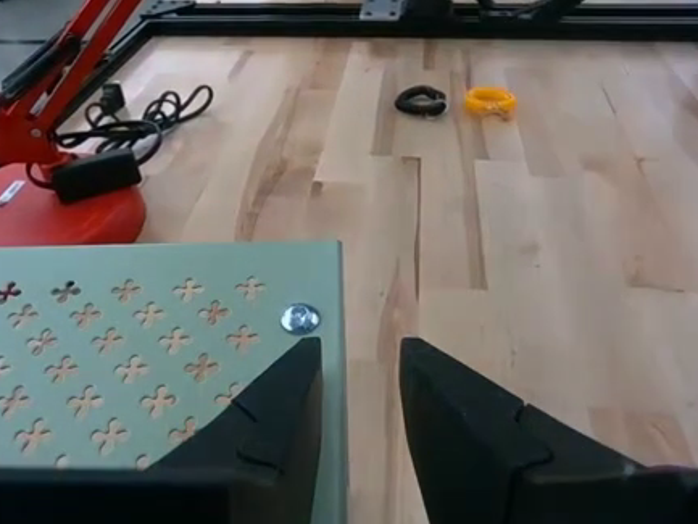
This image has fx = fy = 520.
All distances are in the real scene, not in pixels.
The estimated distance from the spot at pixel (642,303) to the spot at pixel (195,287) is 30 cm.
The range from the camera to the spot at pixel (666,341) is 31 cm.
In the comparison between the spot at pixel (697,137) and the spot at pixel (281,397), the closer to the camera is the spot at pixel (281,397).
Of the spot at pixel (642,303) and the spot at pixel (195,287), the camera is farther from the spot at pixel (642,303).
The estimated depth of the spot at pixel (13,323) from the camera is 12 cm.
